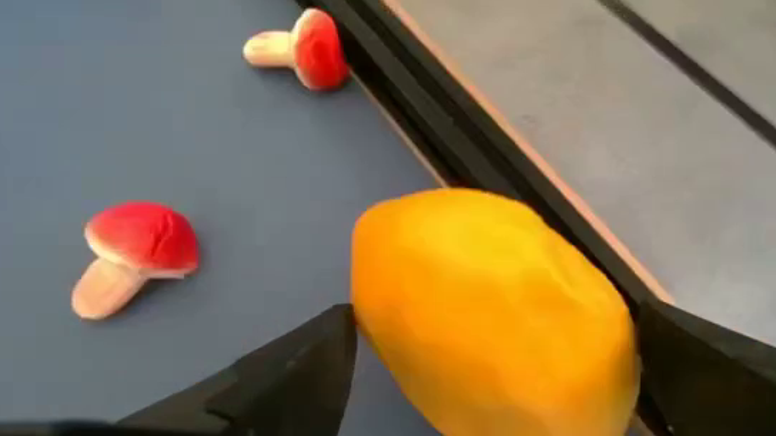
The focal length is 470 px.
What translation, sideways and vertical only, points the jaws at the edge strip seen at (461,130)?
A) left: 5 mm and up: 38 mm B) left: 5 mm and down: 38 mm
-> A
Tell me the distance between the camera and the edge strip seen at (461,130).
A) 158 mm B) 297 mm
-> A
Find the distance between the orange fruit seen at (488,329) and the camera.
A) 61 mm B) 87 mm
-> B
